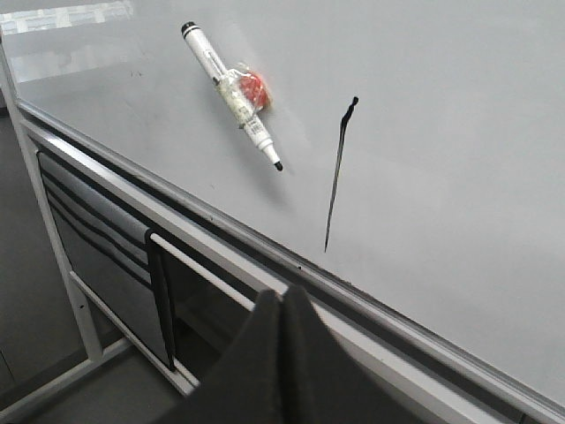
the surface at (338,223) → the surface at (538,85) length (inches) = 6.5
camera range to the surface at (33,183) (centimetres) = 92.7
